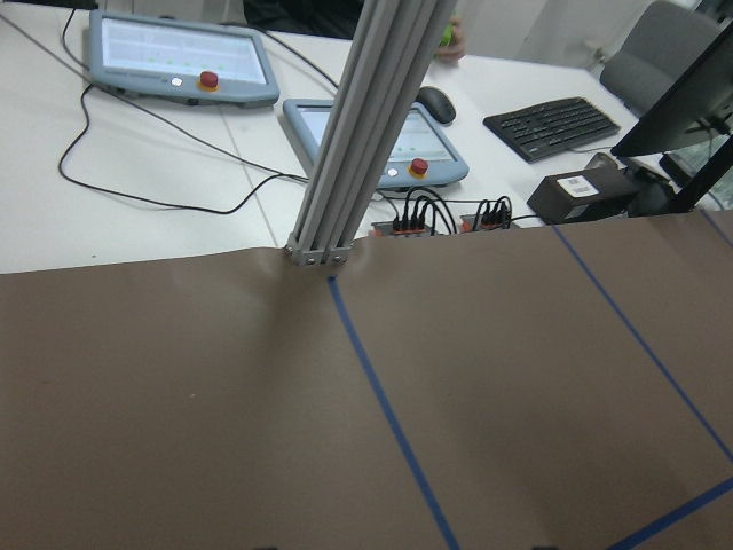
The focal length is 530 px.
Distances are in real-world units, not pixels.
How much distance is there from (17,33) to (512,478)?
3.010ft

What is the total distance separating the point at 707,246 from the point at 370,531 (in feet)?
2.217

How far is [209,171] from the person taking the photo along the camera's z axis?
74.6 centimetres

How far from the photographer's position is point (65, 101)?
0.747m

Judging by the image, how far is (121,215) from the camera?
66.0 cm

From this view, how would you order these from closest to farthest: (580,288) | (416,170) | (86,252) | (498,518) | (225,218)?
(498,518) < (86,252) < (580,288) < (225,218) < (416,170)

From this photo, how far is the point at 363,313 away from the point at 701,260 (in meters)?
0.541

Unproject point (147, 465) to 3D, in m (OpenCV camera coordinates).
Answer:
(-0.169, 0.145, 0.410)

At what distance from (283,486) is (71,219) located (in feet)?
1.401

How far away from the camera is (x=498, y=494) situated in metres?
0.477

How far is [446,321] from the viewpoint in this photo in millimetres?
573

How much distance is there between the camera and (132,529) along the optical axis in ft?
1.255

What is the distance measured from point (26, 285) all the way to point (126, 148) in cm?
32.4

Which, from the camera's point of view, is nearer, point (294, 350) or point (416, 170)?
point (294, 350)

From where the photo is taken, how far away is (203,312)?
49.7cm

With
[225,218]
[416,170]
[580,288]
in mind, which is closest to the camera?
[580,288]

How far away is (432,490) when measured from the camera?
46.2cm

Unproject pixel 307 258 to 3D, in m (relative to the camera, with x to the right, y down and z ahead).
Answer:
(-0.063, -0.020, 0.564)

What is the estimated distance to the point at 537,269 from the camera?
2.166 ft

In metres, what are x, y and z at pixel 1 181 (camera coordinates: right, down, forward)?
(-0.441, -0.116, 0.639)

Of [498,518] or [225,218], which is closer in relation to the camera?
[498,518]

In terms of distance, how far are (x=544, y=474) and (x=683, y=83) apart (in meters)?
0.717
